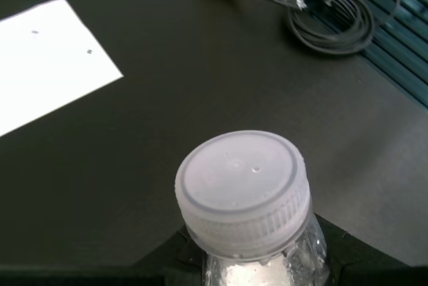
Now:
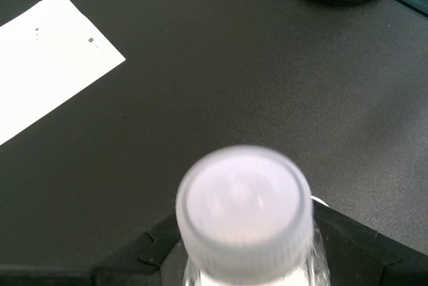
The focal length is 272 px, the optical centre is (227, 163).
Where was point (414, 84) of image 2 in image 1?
[375, 135]
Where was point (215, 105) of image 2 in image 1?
[204, 131]
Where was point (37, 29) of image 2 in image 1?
[35, 32]
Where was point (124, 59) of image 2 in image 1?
[121, 75]
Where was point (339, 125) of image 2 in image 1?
[311, 164]
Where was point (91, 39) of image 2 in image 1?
[89, 51]
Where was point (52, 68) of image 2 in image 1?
[47, 73]
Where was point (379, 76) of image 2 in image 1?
[348, 124]
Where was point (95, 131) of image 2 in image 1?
[86, 141]
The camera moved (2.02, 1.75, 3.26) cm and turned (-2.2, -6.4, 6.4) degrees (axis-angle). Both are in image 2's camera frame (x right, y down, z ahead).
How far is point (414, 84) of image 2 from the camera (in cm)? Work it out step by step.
Same point in image 1: (375, 135)
Lens distortion: small
With the camera's turn undone = (375, 135) rotated by (2.2, 6.4, -6.4) degrees = (413, 103)
Shift in y = 103 - 84 = 19 px
Pixels from centre = 103 - 163 = -60 px
Depth = (focal length * move down - pixels from centre * move ahead) / shift = (272 * 1.75 - (-60) * 3.26) / 19 = (476 - (-195.6)) / 19 = 671.6 / 19 = 35.3 cm
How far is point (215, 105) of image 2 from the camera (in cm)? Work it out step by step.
Same point in image 1: (204, 131)
Lens distortion: small
With the camera's turn undone = (204, 131) rotated by (2.2, 6.4, -6.4) degrees = (230, 122)
Shift in y = 122 - 105 = 17 px
Pixels from centre = 122 - 163 = -41 px
Depth = (focal length * move down - pixels from centre * move ahead) / shift = (272 * 1.75 - (-41) * 3.26) / 17 = (476 - (-133.66)) / 17 = 609.66 / 17 = 35.9 cm
